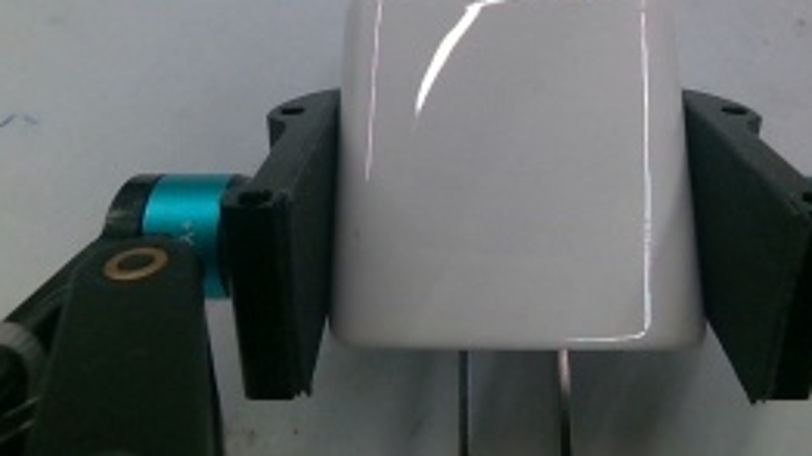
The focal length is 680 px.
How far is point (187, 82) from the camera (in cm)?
12.8
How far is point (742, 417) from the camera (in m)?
0.107
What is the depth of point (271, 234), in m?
0.062
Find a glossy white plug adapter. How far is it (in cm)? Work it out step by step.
Location: (516, 200)
Edge pixels: (342, 169), (686, 169)
Size in pixels = 686 - 342 = 344 px
True size: about 4.0 cm
Distance = focal length * true size / size in pixels = 680 * 4.0 / 344 = 7.9 cm
